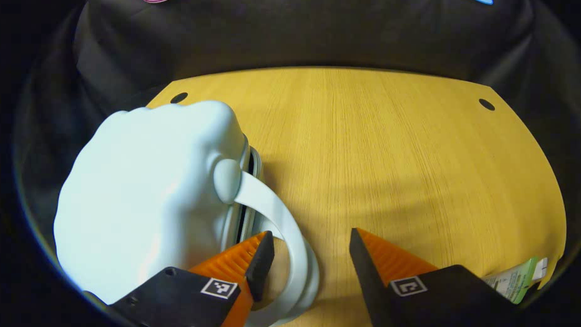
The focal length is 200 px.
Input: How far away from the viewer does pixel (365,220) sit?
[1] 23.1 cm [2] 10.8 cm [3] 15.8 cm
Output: 1
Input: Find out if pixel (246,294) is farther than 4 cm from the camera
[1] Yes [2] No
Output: 1
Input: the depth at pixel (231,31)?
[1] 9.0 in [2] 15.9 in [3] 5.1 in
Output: 2
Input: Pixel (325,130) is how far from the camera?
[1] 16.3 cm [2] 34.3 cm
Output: 2
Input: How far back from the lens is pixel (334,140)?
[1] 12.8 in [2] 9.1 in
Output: 1
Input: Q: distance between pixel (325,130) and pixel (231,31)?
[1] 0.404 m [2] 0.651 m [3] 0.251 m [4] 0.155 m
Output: 1
